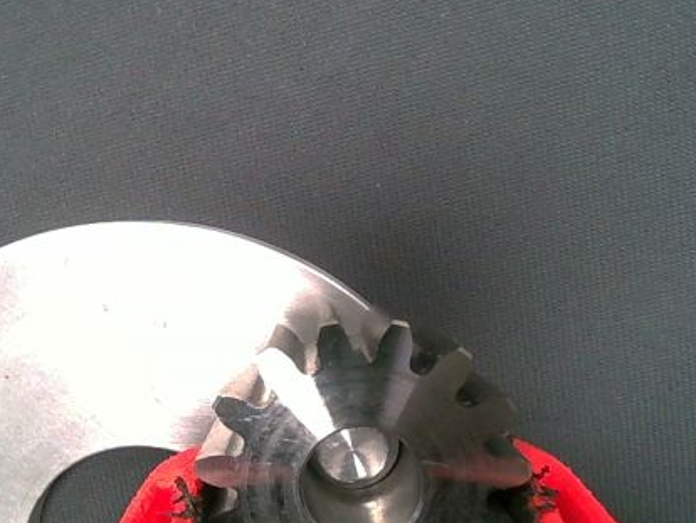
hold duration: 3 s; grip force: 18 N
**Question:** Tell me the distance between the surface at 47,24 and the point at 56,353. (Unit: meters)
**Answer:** 0.062

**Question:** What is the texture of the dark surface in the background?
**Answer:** The dark surface has a fine, woven-looking texture.

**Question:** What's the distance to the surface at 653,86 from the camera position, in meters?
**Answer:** 0.127

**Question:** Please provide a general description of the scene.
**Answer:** A metal gear with thick teeth is positioned at the bottom of the view, with red material on either side of it. A shiny, flat, rounded metal piece with an opening lies to the left on a dark grey surface. The upper part of the surface is empty.

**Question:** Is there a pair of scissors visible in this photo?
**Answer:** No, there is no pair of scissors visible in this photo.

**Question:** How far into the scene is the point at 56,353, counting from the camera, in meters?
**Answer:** 0.116

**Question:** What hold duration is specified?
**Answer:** The specified hold duration is 3 s.

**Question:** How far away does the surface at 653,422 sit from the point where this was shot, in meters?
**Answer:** 0.132

